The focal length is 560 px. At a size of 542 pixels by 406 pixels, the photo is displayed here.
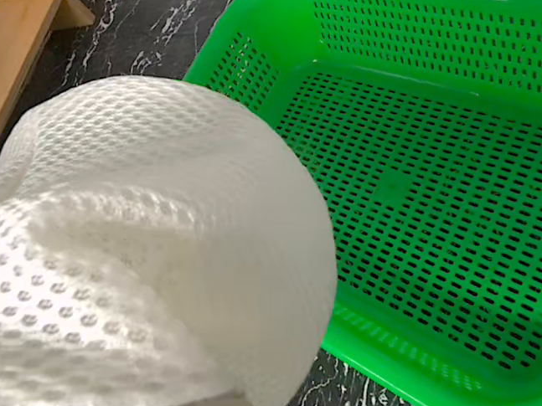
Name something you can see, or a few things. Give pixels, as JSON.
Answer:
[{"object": "mesh", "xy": [22, 285]}]

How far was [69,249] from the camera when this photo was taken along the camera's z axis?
0.12 metres

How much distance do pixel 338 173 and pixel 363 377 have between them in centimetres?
16.3

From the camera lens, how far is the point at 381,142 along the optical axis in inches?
19.98

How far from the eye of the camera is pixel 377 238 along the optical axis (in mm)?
477

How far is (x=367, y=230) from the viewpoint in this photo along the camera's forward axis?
482mm

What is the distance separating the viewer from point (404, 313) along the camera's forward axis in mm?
440

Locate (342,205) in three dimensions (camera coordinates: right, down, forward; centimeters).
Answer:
(6.0, 0.0, 50.2)

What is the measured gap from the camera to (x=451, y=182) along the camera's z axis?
0.47 metres

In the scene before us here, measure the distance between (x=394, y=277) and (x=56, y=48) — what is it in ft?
2.06

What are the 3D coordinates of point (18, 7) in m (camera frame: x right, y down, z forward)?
(-0.369, -0.265, 0.771)

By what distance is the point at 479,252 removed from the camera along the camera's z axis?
0.43 metres

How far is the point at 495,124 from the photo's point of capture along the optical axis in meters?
0.47

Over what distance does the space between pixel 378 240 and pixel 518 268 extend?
0.11 m

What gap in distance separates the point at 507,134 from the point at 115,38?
537 millimetres
